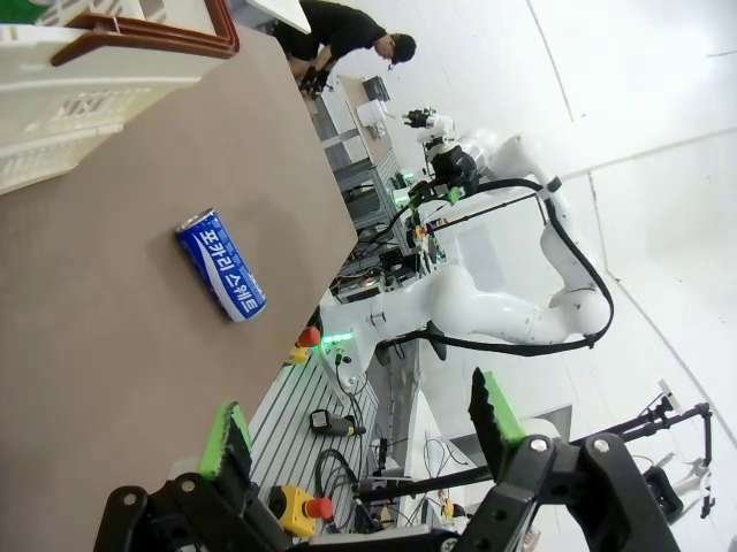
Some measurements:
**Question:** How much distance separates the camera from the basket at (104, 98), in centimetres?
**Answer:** The depth of the basket at (104, 98) is 19.9 centimetres.

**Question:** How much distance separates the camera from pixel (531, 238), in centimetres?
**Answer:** The depth of pixel (531, 238) is 422.5 centimetres.

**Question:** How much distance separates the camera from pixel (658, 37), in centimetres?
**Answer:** The depth of pixel (658, 37) is 315.8 centimetres.

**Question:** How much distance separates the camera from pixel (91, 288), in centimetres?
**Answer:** The depth of pixel (91, 288) is 31.3 centimetres.

